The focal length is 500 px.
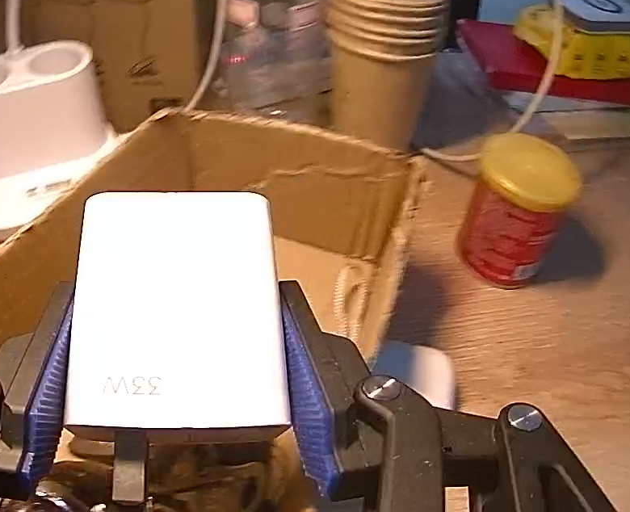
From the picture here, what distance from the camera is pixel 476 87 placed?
15.99 inches

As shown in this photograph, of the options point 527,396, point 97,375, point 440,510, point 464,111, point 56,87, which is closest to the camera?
point 440,510

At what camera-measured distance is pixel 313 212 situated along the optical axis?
0.817 ft

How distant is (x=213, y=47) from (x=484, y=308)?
0.218 m

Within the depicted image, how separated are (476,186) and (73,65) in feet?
0.799

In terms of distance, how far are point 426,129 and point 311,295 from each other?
18.1 cm

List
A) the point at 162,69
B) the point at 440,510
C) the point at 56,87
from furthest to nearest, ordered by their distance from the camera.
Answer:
the point at 162,69, the point at 56,87, the point at 440,510

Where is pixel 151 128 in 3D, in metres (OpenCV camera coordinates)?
(-0.075, -0.059, 0.217)

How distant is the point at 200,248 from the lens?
0.108 metres

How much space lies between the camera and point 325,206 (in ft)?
0.802

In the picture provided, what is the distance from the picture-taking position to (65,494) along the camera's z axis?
0.108 meters

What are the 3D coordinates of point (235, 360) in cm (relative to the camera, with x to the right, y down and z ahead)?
(-1.5, 2.1, 9.8)

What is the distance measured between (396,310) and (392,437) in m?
0.171

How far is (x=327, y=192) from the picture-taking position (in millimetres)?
240

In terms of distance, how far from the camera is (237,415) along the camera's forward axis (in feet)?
0.310

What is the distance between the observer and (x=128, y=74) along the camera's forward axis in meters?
0.292

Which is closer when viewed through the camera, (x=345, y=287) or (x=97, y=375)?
(x=97, y=375)

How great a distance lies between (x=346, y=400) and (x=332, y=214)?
16.6 centimetres

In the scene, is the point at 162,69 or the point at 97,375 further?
the point at 162,69

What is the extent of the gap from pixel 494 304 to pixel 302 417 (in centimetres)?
18.7

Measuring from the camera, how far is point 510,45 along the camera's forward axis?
39.6 cm

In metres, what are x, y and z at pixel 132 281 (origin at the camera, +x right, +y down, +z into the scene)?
(-0.038, 0.006, 0.100)

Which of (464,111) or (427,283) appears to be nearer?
(427,283)
